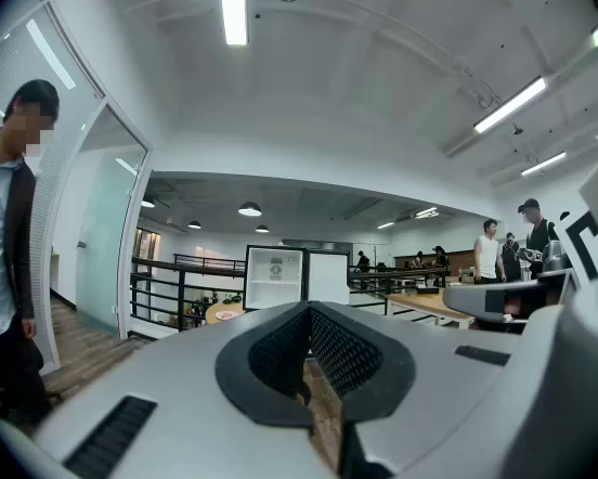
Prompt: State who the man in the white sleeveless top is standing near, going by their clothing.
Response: He is standing near people in dark clothing, one of whom wears a dark cap.

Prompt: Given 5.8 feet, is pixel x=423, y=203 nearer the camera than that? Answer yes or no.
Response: No.

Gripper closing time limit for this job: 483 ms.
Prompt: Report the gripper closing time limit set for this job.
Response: 483 ms

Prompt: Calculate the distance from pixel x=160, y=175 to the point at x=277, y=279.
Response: Around 6.9 feet.

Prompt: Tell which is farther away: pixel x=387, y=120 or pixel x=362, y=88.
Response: Pixel x=387, y=120.

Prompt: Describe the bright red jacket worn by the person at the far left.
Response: The jacket worn by the person at the far left is dark, not bright red.

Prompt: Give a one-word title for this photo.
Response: Workspace

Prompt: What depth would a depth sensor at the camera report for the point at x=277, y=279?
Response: Around 4.2 feet.

